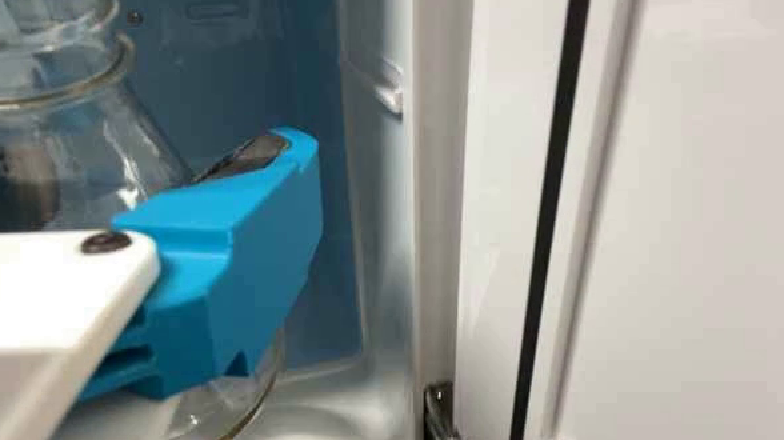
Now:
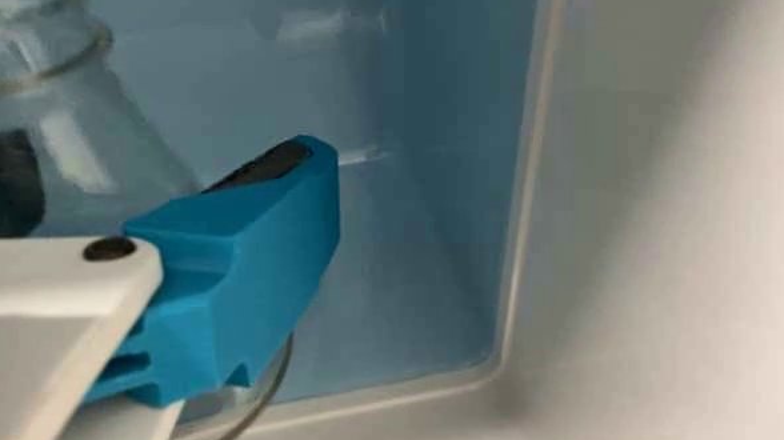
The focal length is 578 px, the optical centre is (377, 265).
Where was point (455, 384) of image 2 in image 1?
[337, 367]
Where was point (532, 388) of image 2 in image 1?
[374, 357]
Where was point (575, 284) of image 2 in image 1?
[375, 285]
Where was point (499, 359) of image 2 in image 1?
[362, 349]
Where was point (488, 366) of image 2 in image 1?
[357, 355]
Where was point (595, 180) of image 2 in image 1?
[372, 232]
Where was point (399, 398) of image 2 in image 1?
[303, 375]
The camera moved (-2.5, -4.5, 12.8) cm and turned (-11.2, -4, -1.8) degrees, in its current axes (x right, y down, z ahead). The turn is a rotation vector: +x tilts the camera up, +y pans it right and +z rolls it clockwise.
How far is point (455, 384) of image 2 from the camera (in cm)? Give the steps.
Same point in image 1: (337, 367)
Lens distortion: small
Without the rotation = (337, 367) rotated by (11.2, 4, 1.8) degrees = (376, 252)
Parallax in y = 252 - 384 = -132 px
Pixels from centre = 252 - 265 = -13 px
Depth = (focal length * move down - pixels from centre * move ahead) / parallax = (578 * (-4.5) - (-13) * 12.8) / (-132) = (-2601 - (-166.4)) / (-132) = -2434.6 / (-132) = 18.4 cm
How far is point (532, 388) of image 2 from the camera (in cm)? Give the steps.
Same point in image 1: (374, 357)
Lens distortion: small
Without the rotation = (374, 357) rotated by (11.2, 4, 1.8) degrees = (413, 244)
Parallax in y = 244 - 388 = -144 px
Pixels from centre = 244 - 265 = -21 px
Depth = (focal length * move down - pixels from centre * move ahead) / parallax = (578 * (-4.5) - (-21) * 12.8) / (-144) = (-2601 - (-268.8)) / (-144) = -2332.2 / (-144) = 16.2 cm
